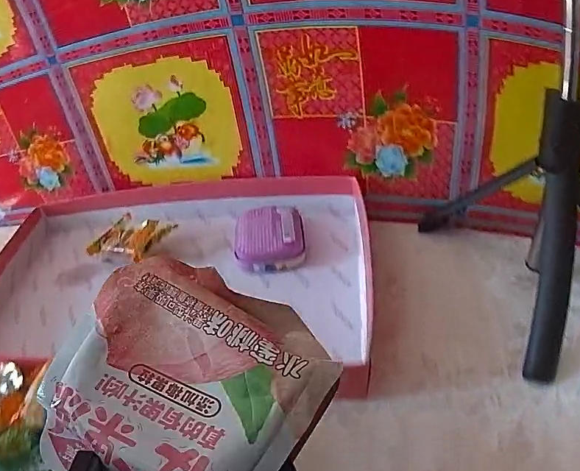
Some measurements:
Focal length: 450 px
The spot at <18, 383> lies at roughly 9in from the camera.
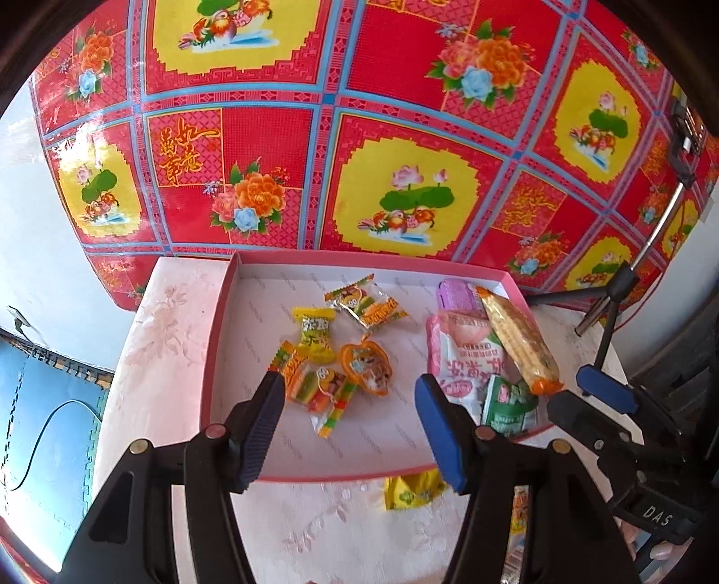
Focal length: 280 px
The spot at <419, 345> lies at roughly 9in from the camera.
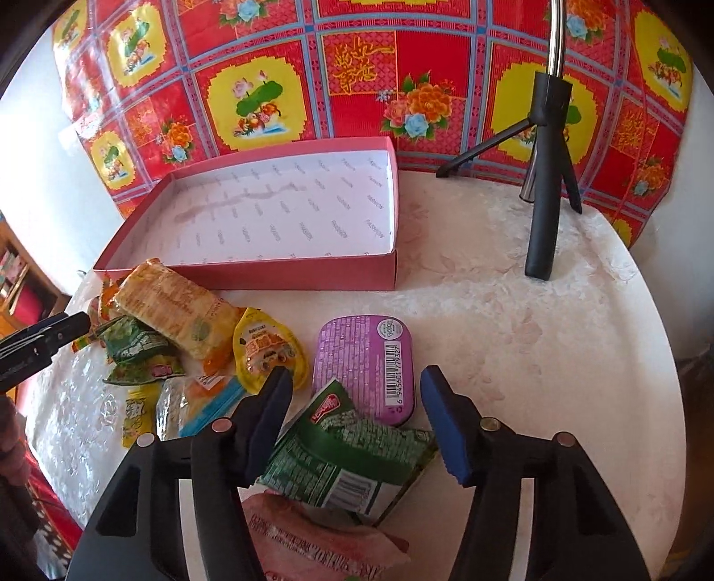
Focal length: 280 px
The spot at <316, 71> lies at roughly 7in from the camera.
